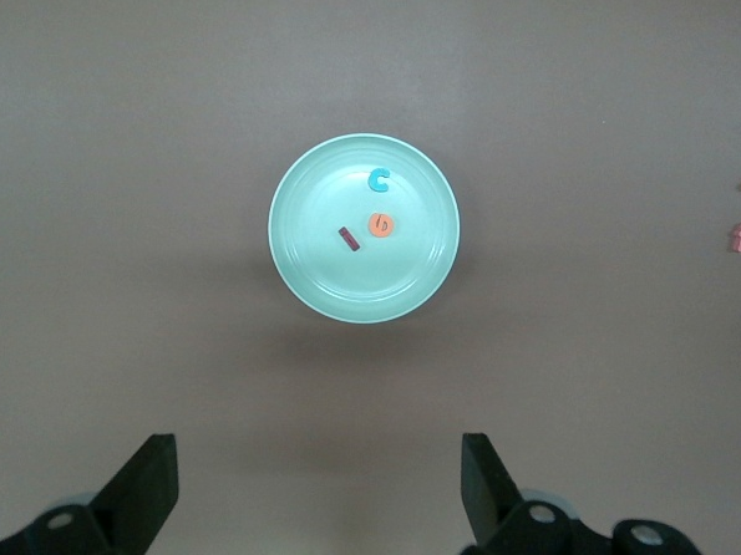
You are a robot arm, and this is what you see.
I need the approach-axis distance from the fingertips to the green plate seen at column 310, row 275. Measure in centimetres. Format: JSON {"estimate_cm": 36.0}
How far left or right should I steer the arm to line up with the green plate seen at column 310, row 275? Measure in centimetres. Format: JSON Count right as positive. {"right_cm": -3.4}
